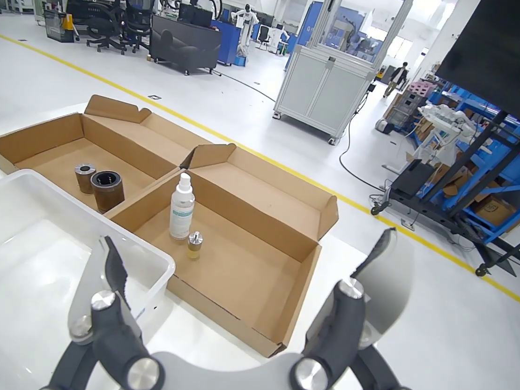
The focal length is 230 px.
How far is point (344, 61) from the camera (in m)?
2.107
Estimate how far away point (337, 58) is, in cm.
211.8
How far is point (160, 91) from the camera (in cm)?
247.8
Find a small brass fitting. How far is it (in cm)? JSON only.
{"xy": [193, 247], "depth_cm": 39.5}
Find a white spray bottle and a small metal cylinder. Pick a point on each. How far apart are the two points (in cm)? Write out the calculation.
White spray bottle: at (180, 208), depth ≈ 37.8 cm
Small metal cylinder: at (82, 176), depth ≈ 42.8 cm
Offset across the image ≈ 21.4 cm
Depth offset = 42.8 - 37.8 = 5.0 cm
Total distance = √(offset across the image² + depth offset²) = √(21.4² + 5.0²) = 22.0 cm
